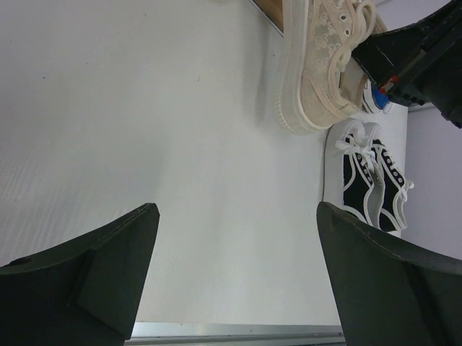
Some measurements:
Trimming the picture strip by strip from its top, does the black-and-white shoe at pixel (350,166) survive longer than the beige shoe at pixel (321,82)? Yes.
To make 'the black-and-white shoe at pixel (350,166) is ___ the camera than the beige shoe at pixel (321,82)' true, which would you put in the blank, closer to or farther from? Farther from.
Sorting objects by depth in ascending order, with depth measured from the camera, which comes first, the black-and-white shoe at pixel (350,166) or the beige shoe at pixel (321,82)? The beige shoe.
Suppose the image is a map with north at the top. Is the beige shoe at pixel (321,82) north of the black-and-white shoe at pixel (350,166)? Yes.
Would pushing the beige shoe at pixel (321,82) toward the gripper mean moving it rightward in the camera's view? No.
